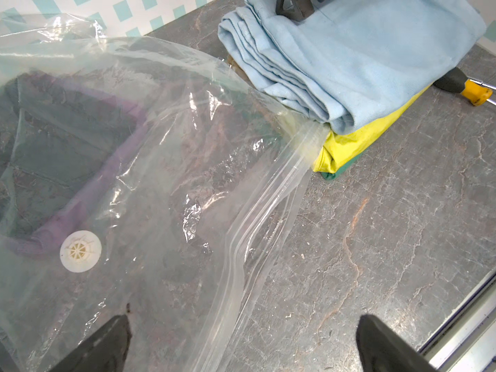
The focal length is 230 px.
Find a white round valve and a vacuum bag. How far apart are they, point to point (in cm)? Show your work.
White round valve: at (80, 251), depth: about 33.4 cm
Vacuum bag: at (176, 201), depth: about 35.9 cm
Gap across the image: about 14.9 cm
Depth gap = 35.9 - 33.4 = 2.5 cm
Straight-line distance = sqrt(gap across the image^2 + depth gap^2) = sqrt(14.9^2 + 2.5^2) = 15.1 cm
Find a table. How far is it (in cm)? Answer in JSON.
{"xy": [405, 214], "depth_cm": 33.6}
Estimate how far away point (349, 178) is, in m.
0.360
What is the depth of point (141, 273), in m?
0.321
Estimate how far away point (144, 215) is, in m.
0.353
